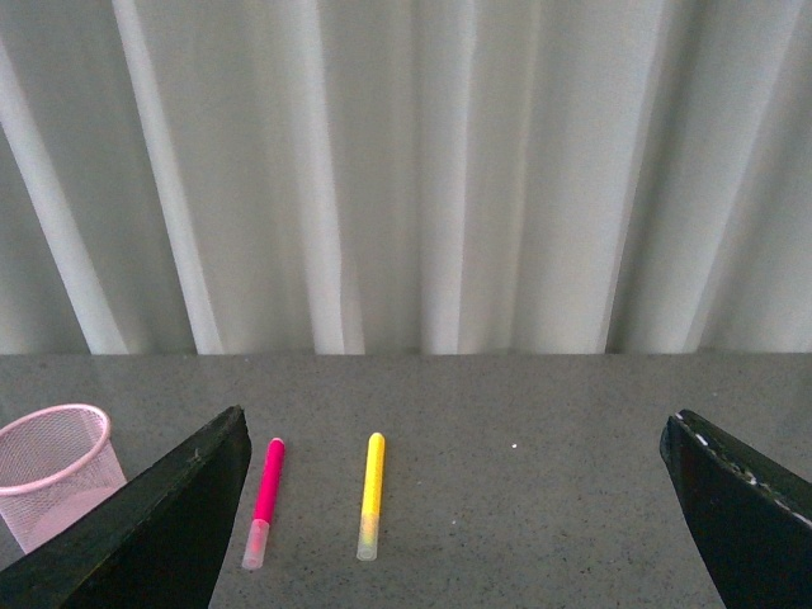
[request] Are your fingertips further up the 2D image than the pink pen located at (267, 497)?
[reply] yes
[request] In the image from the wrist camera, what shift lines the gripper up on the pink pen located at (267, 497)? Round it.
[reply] left 13 cm, then down 29 cm
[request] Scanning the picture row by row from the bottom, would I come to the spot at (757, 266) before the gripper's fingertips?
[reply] no
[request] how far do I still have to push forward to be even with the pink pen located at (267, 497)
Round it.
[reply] roughly 22 cm
